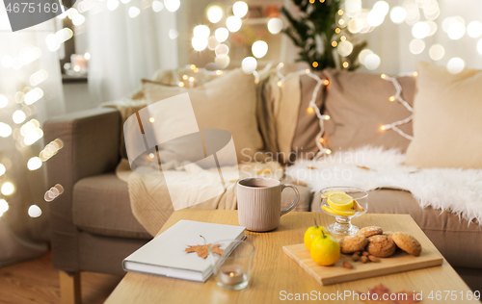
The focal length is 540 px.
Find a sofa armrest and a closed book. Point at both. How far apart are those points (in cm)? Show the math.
Sofa armrest: at (74, 166), depth: about 164.4 cm
Closed book: at (175, 253), depth: about 93.7 cm
Offset across the image: about 41.7 cm
Depth offset = 164.4 - 93.7 = 70.7 cm
Distance = sqrt(offset across the image^2 + depth offset^2) = sqrt(41.7^2 + 70.7^2) = 82.1 cm
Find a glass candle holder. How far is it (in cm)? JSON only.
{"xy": [232, 264], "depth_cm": 85.8}
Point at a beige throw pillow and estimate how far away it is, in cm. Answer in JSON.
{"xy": [219, 109], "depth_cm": 187.2}
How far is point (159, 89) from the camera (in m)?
1.903
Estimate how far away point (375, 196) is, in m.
1.481
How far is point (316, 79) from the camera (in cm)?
201.5
